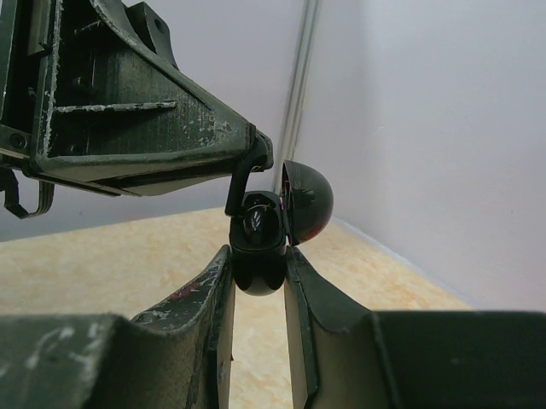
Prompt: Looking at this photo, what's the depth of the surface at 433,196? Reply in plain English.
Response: Somewhere near 64.7 centimetres.

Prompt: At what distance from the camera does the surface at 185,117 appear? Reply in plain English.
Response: The camera is 12.4 centimetres from the surface at 185,117.

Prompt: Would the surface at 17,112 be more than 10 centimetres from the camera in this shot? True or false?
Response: true

